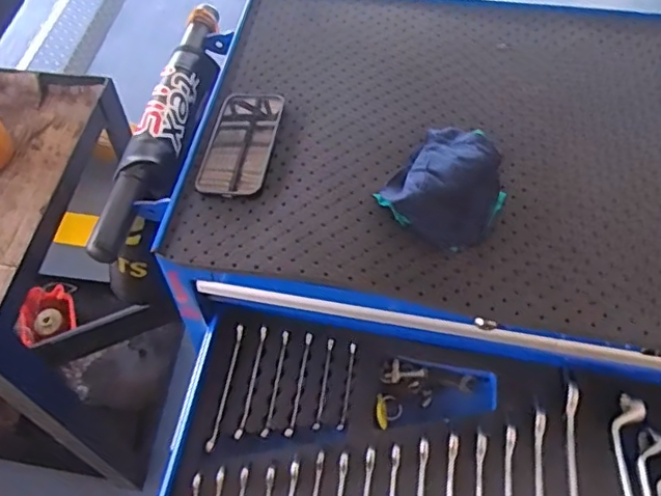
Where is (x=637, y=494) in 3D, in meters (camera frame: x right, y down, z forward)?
(0.304, 0.241, 0.676)

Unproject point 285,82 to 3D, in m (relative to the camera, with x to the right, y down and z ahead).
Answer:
(-0.056, -0.208, 0.749)

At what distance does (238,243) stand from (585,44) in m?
0.523

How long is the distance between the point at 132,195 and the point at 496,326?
429 mm

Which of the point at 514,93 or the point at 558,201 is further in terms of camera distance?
the point at 514,93

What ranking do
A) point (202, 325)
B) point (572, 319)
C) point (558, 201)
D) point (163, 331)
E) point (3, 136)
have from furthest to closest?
point (163, 331), point (3, 136), point (202, 325), point (558, 201), point (572, 319)

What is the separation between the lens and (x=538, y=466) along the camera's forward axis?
26.76 inches

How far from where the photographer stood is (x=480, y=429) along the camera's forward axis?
0.688 m

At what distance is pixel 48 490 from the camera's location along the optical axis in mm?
1512

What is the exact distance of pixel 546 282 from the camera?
24.43 inches

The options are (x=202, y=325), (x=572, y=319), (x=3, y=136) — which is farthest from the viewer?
(x=3, y=136)

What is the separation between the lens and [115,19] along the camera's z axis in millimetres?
2323

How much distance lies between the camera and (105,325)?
149.9cm

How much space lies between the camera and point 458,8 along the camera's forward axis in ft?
2.714

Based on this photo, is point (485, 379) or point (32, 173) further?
point (32, 173)

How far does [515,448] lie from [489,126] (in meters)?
0.350

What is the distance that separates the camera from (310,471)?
0.676 meters

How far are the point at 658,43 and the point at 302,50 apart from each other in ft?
1.482

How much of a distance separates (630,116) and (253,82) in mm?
446

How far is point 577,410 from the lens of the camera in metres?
0.705

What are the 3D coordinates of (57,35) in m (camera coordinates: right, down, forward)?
(-1.031, -0.803, 2.187)

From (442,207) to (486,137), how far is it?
15.0 cm

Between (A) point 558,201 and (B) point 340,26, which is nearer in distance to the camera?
(A) point 558,201
